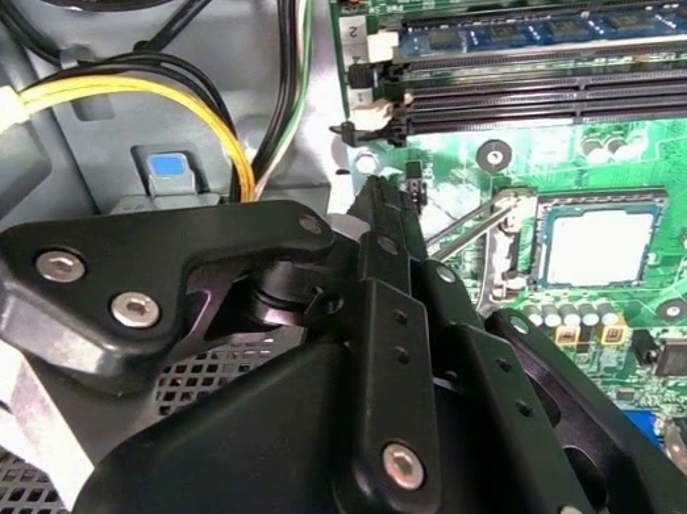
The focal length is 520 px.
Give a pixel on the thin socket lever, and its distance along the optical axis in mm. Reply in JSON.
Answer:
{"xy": [474, 225], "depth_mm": 193}

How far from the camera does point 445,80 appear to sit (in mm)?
160

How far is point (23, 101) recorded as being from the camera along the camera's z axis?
104 mm

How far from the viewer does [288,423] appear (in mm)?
70

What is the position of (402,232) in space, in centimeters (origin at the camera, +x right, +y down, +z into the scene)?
(1.5, -0.7, 13.7)

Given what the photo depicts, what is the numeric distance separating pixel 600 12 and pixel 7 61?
184 millimetres

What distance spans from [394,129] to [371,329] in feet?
0.295

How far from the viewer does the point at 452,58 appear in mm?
126

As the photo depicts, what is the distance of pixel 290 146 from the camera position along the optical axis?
0.189 m

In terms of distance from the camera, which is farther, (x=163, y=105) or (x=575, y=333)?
(x=575, y=333)

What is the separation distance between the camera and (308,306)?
0.112 metres

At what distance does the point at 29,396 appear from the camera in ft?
0.226

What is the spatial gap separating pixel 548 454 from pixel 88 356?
0.213 ft

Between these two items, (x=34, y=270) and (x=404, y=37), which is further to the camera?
(x=404, y=37)

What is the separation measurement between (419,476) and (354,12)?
13.2cm

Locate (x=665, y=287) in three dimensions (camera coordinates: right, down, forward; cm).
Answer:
(12.7, 1.2, 20.4)

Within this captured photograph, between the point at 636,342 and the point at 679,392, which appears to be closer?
the point at 636,342

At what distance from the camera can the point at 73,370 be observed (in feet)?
0.221
